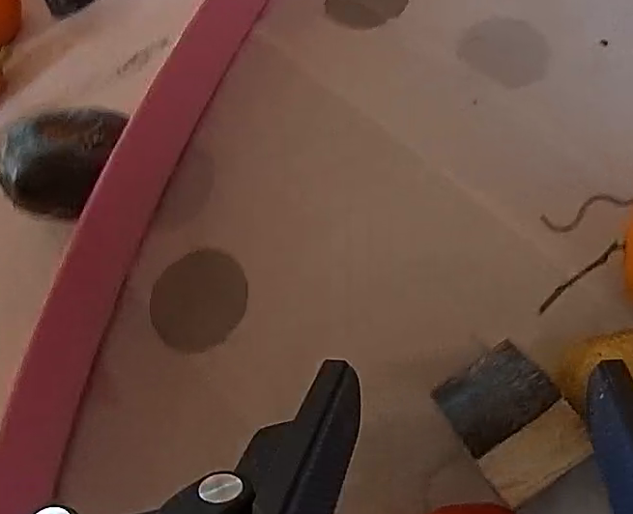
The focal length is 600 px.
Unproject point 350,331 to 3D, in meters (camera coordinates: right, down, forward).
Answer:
(0.009, 0.020, 0.158)

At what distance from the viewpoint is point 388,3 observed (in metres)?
0.20

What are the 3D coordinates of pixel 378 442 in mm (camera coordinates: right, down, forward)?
(14, 47, 144)

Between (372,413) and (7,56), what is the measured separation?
23.5cm

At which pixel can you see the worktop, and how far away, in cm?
[582,23], 18.1 cm

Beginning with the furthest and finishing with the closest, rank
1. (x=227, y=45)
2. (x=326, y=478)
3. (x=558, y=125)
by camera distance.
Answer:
1. (x=227, y=45)
2. (x=558, y=125)
3. (x=326, y=478)

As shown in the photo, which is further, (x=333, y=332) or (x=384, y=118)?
(x=384, y=118)

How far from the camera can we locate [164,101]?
0.17 meters

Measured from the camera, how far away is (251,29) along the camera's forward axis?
0.21 m

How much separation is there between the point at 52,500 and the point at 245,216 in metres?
0.11

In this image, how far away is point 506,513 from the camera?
115 millimetres

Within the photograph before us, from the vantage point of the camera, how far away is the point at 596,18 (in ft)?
0.59

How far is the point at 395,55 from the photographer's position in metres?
0.19

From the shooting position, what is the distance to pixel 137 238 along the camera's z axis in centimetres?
18.0

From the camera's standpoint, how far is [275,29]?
208 millimetres

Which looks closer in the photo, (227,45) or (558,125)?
(558,125)

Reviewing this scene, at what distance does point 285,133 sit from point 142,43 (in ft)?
0.27

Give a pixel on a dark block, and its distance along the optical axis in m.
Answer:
(519, 421), 0.114 m

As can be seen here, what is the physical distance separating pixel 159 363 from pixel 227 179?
0.198ft
